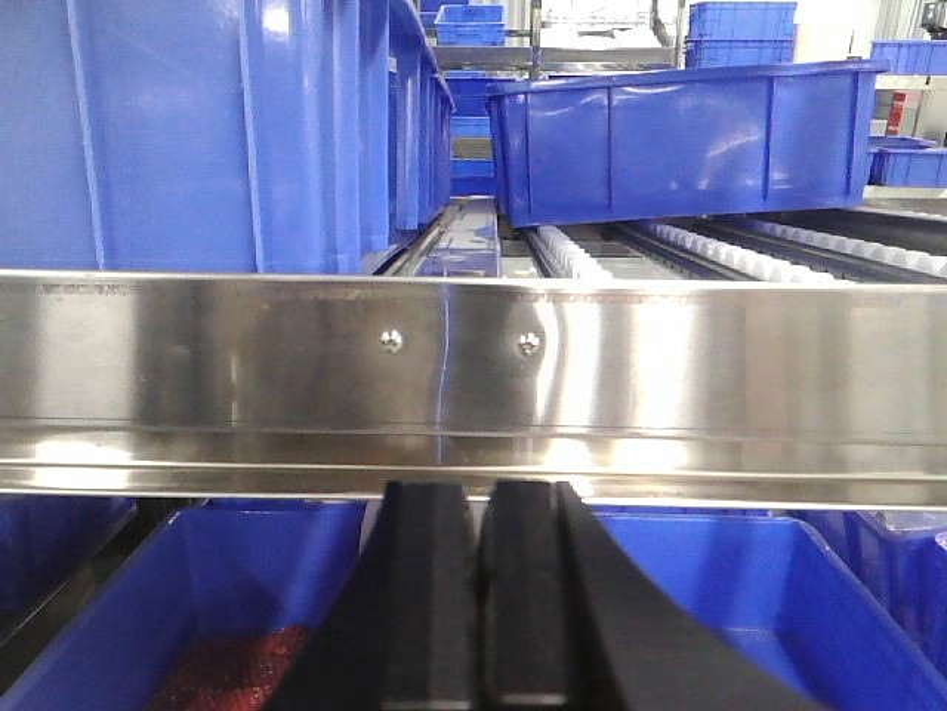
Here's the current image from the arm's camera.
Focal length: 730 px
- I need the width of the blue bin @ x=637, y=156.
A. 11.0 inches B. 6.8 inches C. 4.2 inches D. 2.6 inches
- B. 6.8 inches
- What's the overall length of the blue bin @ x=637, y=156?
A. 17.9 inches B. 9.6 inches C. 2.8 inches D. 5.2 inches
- A. 17.9 inches
